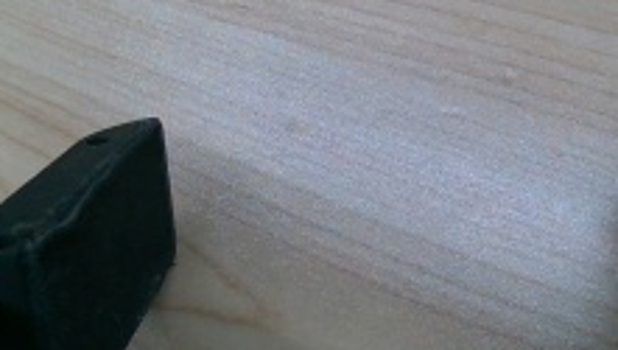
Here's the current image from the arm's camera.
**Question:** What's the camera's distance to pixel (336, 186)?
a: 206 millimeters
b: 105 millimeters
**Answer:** b

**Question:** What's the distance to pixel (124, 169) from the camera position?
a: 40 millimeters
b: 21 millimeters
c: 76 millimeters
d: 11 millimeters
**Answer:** c

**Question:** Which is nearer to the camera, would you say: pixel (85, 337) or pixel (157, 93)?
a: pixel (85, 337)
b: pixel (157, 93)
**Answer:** a

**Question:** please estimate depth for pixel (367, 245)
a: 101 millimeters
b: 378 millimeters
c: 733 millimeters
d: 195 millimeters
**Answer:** a

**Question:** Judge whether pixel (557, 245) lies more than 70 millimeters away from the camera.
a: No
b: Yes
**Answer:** b

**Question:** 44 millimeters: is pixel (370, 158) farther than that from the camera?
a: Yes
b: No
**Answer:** a

